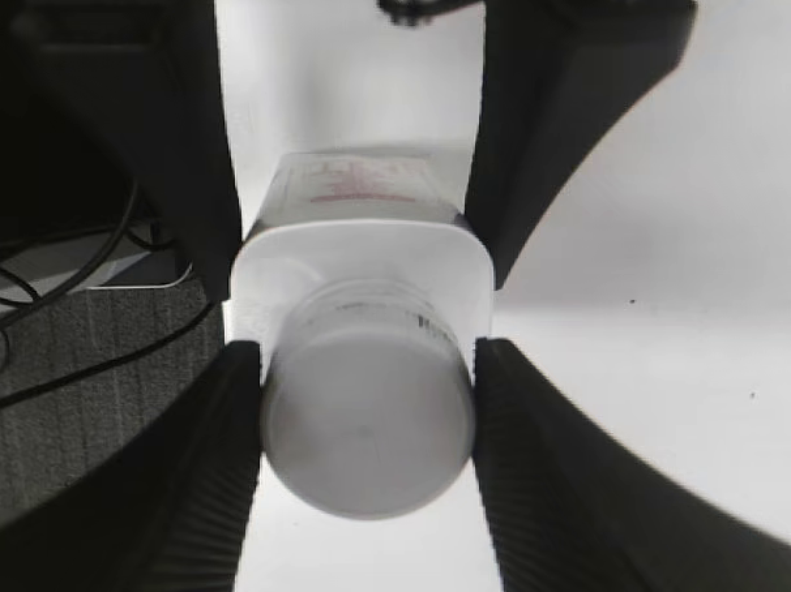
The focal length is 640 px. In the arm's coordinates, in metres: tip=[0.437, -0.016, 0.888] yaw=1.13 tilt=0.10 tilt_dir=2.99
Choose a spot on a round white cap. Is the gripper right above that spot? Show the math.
Round white cap: at (367, 428)
Going straight down, the gripper lands at: (370, 389)
Gap right in the image ≈ -0.001 m
Gap up in the image ≈ -0.003 m
Image right, in the arm's axes = (cos(yaw), sin(yaw)) = (cos(1.13), sin(1.13)) = (0.427, 0.904)
Image up, in the arm's axes = (-sin(yaw), cos(yaw)) = (-0.904, 0.427)
Move = gap right · image right + gap up · image up = -0.001 · (0.427, 0.904) + (-0.003) · (-0.904, 0.427) = (0.002, -0.002) m
Target = tip + move = (0.437, -0.016) + (0.002, -0.002) = (0.439, -0.018) m
Distance to move = √(0.002² + (-0.002)²) = 0.003 m
Lined up (within 0.02 m)? 0.003 < 0.02, so yes
